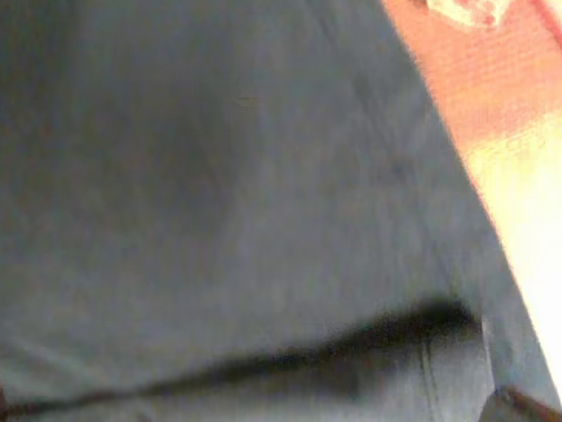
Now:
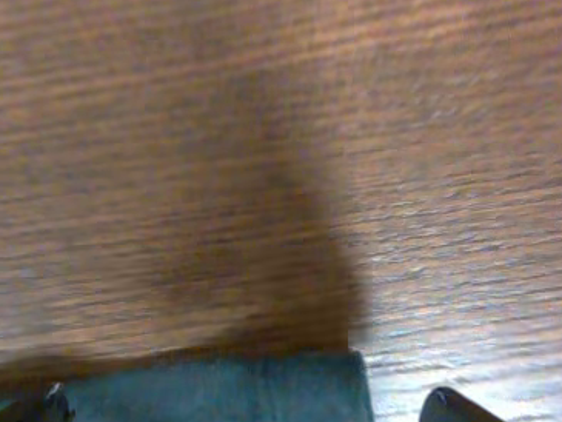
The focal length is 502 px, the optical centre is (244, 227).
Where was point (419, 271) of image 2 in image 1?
out of view
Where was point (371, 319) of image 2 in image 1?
out of view
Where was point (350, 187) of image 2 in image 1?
out of view
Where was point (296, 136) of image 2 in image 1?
out of view
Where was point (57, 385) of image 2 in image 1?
on the gripper
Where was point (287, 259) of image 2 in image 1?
out of view
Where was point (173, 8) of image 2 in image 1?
out of view
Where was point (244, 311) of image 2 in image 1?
out of view
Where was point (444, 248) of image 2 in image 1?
out of view
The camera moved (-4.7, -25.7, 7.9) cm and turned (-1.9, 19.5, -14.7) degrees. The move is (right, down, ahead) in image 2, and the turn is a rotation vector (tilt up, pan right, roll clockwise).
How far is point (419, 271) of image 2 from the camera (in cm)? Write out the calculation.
Match in image 1: out of view, so can't triangulate
Estimated depth ≈ 11.4 cm
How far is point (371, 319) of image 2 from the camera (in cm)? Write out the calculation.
Match in image 1: out of view, so can't triangulate
Estimated depth ≈ 11.5 cm
